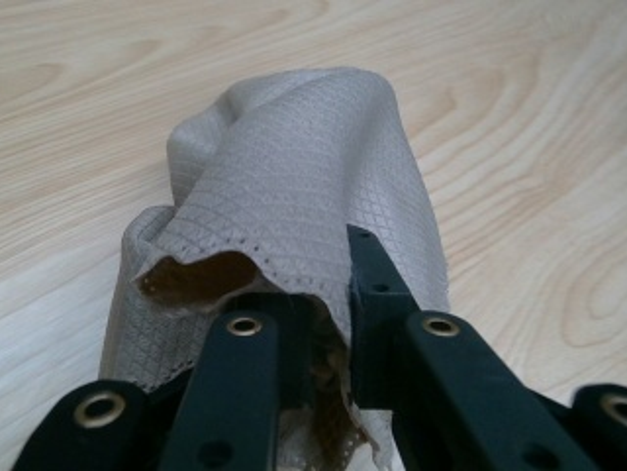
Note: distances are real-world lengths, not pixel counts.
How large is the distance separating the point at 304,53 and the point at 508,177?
0.126 metres

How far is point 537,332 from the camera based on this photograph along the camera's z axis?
0.576ft

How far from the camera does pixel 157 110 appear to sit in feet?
0.609

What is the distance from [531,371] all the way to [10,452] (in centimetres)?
17.2

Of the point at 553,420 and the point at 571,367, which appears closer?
the point at 553,420

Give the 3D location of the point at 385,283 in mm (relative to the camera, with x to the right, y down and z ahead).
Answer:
(13, 9, 81)

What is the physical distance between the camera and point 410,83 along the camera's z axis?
0.246m

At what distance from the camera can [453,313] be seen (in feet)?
0.556

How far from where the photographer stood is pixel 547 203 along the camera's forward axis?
0.722 feet

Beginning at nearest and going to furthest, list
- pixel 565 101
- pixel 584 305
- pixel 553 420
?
1. pixel 553 420
2. pixel 584 305
3. pixel 565 101

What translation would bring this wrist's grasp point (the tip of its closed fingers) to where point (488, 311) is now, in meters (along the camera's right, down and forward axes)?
(0.070, 0.022, 0.061)

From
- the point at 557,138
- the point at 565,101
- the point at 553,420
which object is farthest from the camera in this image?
the point at 565,101

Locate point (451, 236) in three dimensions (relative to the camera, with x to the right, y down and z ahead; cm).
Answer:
(5.9, 0.0, 19.0)

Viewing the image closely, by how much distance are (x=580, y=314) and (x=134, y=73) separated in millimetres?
224

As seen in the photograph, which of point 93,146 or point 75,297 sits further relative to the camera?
point 93,146

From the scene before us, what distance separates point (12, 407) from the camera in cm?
11.2

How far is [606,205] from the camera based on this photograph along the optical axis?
0.231 meters

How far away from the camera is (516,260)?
0.193 metres

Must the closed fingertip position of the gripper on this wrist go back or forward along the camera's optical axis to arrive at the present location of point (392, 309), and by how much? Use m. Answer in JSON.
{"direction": "back", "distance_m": 0.036}

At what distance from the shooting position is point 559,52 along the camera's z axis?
0.313 meters

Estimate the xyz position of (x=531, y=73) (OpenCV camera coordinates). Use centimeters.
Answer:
(14.0, -10.4, 28.6)

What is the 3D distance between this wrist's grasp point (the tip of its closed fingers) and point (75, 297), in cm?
8.0

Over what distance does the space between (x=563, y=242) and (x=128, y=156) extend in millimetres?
198

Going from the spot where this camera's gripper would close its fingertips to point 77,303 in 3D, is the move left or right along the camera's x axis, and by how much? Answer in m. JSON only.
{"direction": "left", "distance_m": 0.076}

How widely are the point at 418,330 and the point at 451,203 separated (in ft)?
0.467

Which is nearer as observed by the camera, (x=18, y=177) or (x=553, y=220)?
(x=18, y=177)

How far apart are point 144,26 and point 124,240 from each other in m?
0.145
